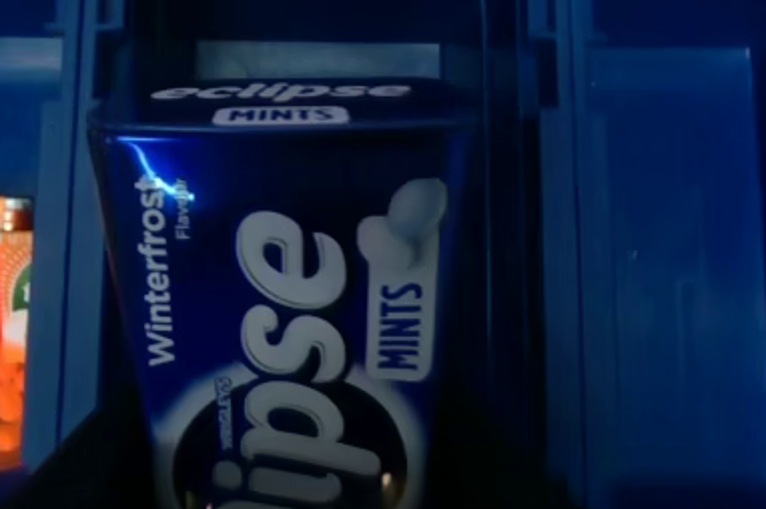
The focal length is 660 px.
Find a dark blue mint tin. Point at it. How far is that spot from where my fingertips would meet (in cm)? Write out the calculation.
Where the fingertips would meet: pixel (309, 370), depth ≈ 9.9 cm
Dark blue mint tin: pixel (281, 183), depth ≈ 6.3 cm
Ahead = object depth − fingertip depth = 6.3 − 9.9 = -3.6 cm
Right of the fingertips ≈ -0.3 cm
Down from the fingertips ≈ -2.9 cm
Distance = √(ahead² + right² + down²) = √((-3.6)² + (-0.3)² + (-2.9)²) = 4.6 cm
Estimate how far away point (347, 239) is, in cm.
6.4
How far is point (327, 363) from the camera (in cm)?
6.6
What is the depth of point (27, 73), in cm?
21.2
